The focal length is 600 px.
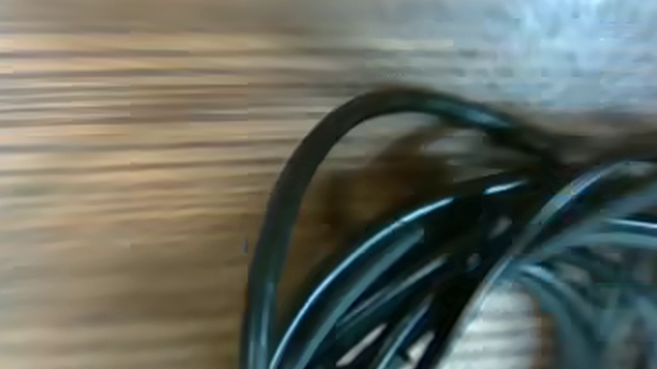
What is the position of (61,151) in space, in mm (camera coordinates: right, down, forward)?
(-39, -5, 83)

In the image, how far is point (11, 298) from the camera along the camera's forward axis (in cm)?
8.8

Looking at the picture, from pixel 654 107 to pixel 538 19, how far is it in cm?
3.2

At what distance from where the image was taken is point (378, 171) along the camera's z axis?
100mm

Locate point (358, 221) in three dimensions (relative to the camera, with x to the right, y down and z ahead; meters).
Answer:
(0.005, 0.006, 0.102)

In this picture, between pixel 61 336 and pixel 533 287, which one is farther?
pixel 533 287

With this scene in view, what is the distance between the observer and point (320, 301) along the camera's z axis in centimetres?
9.9

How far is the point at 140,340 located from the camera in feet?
0.324

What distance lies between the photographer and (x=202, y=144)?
0.089 m

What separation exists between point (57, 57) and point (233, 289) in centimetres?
4.7

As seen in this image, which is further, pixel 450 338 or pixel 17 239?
pixel 450 338

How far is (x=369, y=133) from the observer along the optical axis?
9.7 centimetres

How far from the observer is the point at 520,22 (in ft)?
0.326

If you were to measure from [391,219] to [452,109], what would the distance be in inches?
0.79

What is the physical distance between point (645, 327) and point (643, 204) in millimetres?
35

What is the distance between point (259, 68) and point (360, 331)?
0.049 metres

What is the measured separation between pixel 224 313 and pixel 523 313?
6.1 centimetres

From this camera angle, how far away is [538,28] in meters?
0.101

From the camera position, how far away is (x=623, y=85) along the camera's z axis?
11.1 cm

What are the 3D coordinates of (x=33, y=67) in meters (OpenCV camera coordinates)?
(-0.040, -0.016, 0.077)

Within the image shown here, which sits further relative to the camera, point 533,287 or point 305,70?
point 533,287
